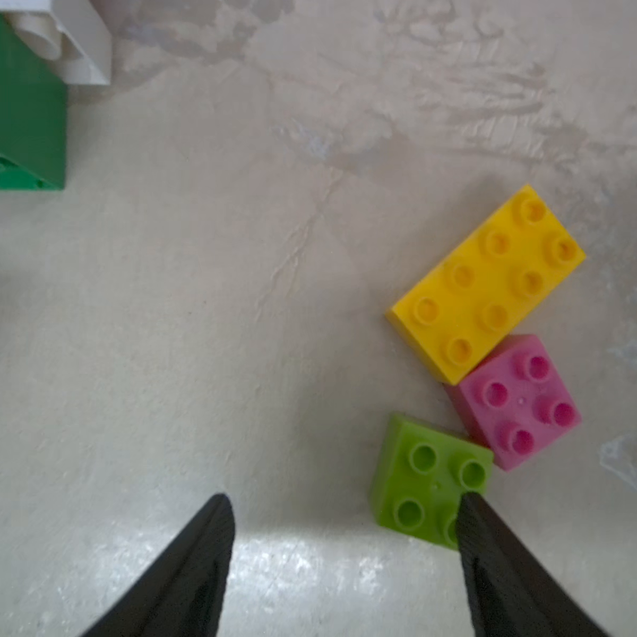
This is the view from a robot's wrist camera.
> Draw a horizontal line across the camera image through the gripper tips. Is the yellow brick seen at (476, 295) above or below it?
above
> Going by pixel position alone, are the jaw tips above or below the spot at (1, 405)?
below
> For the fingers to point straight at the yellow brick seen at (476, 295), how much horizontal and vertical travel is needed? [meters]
0.045 m right, then 0.038 m up
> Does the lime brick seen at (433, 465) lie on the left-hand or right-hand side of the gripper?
right
